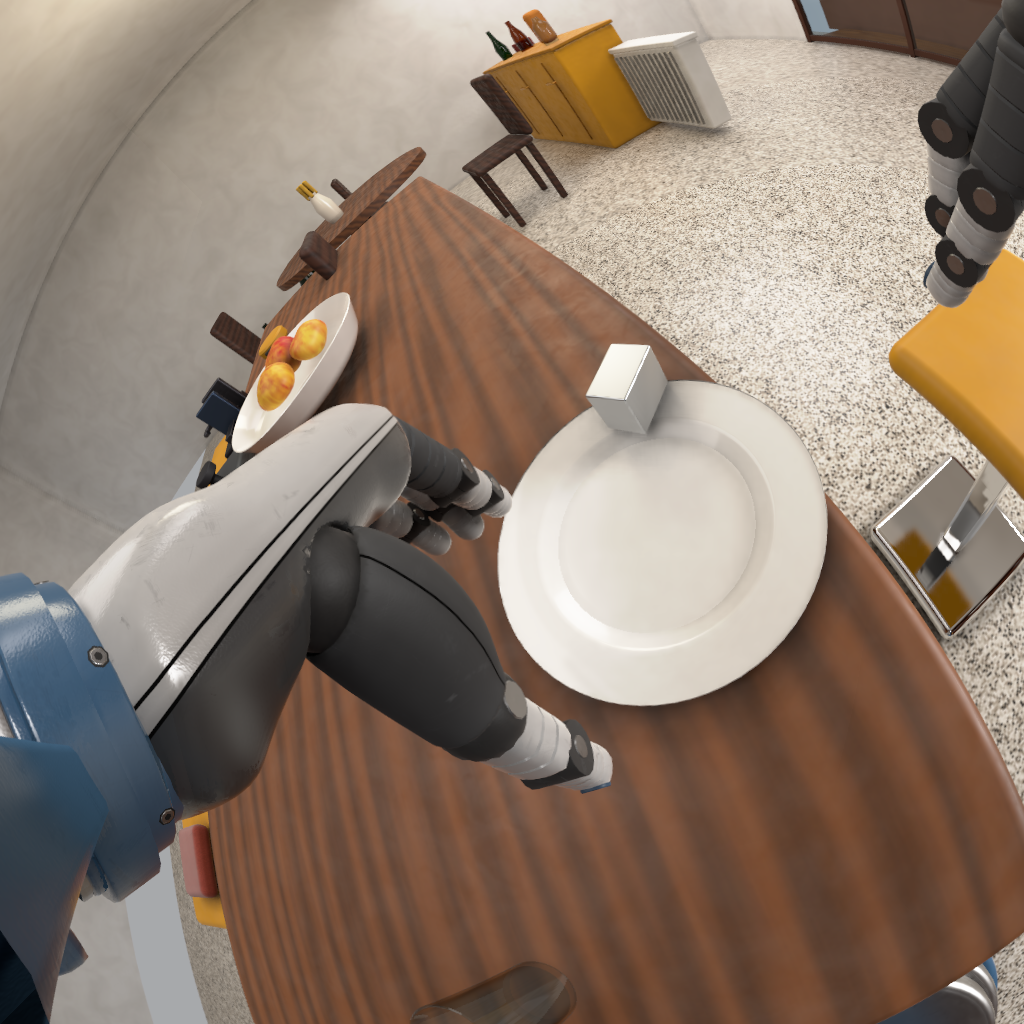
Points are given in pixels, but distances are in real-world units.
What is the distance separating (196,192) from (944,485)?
556.8 centimetres

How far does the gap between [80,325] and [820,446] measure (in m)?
6.37

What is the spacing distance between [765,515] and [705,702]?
14.1 cm

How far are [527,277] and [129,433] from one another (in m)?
6.23

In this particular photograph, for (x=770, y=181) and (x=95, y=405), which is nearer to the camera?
(x=770, y=181)

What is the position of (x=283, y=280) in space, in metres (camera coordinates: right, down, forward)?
(-1.363, -1.380, 2.262)

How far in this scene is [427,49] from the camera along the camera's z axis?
268.9cm

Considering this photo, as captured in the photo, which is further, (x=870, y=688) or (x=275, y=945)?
(x=275, y=945)

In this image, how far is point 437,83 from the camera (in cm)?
299.8

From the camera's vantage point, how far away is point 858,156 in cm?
126.5

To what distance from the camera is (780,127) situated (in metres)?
1.64

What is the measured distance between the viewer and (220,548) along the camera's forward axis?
0.07 m

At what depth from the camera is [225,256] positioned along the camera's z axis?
3.56m

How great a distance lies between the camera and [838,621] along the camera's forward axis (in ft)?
0.81

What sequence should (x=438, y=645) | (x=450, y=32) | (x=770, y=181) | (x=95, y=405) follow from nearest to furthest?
(x=438, y=645)
(x=770, y=181)
(x=450, y=32)
(x=95, y=405)

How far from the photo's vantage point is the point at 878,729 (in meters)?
0.20

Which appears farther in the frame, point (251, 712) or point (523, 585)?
point (523, 585)

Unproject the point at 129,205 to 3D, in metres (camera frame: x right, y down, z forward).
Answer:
(-3.795, -3.041, 2.673)

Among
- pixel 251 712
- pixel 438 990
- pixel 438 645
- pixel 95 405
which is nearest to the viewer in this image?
pixel 251 712

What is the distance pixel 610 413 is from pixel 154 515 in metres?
0.35

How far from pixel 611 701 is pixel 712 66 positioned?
5046 millimetres

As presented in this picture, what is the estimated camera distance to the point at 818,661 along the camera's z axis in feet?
0.81

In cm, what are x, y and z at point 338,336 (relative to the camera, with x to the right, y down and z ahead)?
(-32.1, -32.4, 76.4)
